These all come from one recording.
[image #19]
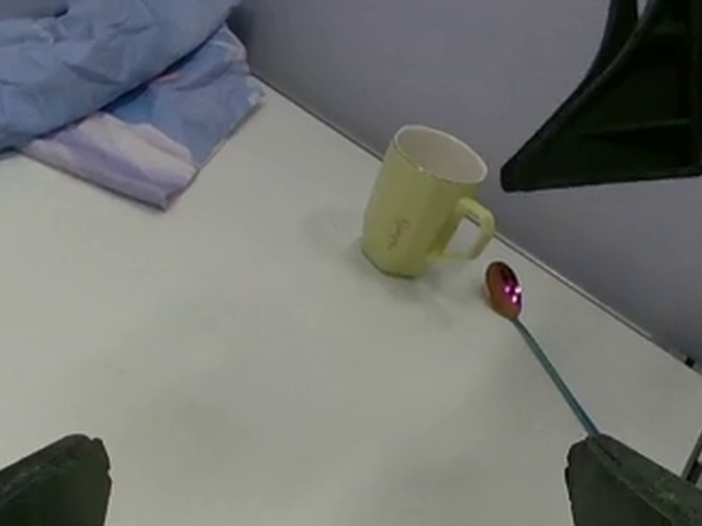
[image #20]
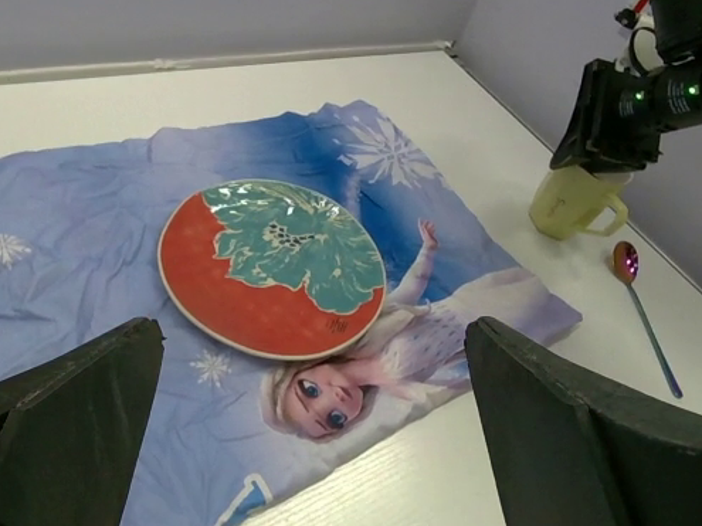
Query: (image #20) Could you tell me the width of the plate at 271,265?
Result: Approx. 0.214 metres
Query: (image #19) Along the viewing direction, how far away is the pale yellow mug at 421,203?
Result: Approx. 0.678 metres
